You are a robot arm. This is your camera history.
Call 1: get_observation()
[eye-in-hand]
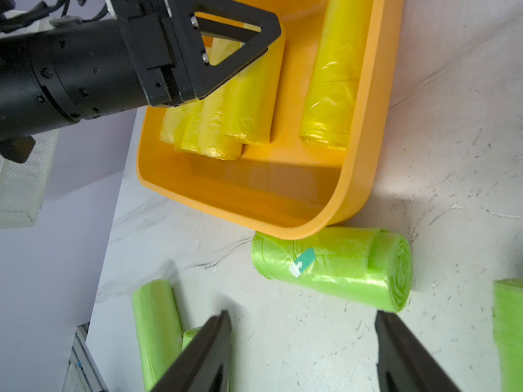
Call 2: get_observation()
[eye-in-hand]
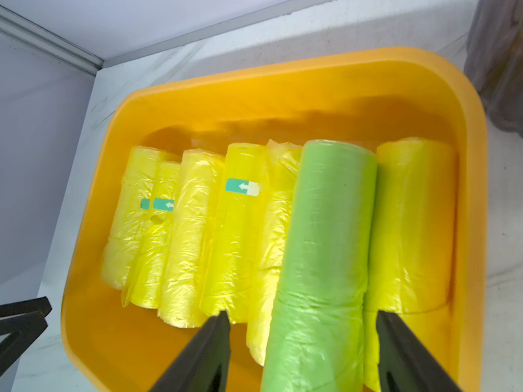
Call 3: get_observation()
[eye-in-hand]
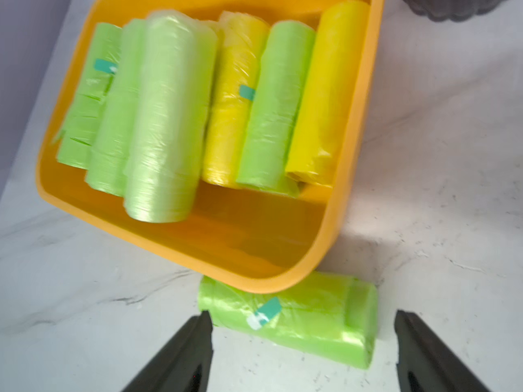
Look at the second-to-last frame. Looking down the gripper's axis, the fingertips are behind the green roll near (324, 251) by 5 cm.
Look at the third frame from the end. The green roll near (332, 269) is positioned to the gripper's right.
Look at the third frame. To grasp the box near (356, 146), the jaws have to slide right.
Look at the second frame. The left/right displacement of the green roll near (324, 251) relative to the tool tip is 1 cm right.
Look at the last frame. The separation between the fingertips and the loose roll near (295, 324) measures 8 cm.
